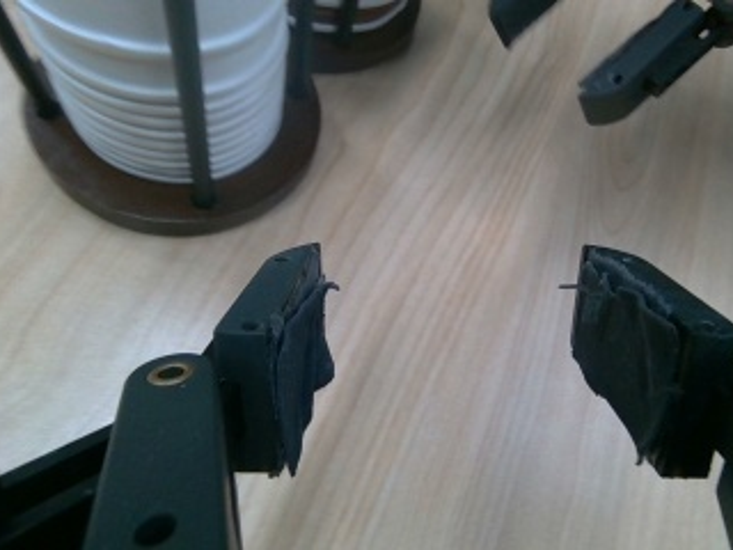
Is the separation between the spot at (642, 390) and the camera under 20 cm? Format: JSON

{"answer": true}

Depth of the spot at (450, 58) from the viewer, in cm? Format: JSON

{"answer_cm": 25.5}

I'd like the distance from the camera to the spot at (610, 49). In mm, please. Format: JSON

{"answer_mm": 287}

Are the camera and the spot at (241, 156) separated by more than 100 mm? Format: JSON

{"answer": true}

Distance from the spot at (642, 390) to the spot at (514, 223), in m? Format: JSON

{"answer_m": 0.151}

